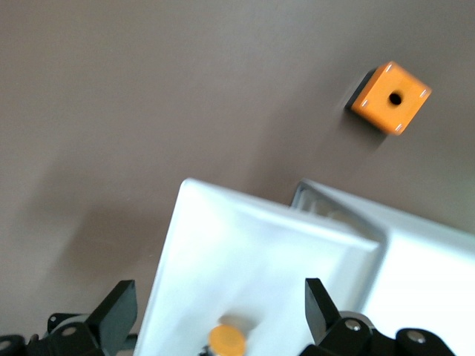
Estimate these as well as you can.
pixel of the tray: (245,245)
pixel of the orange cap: (226,340)
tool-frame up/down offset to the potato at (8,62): Potato not visible
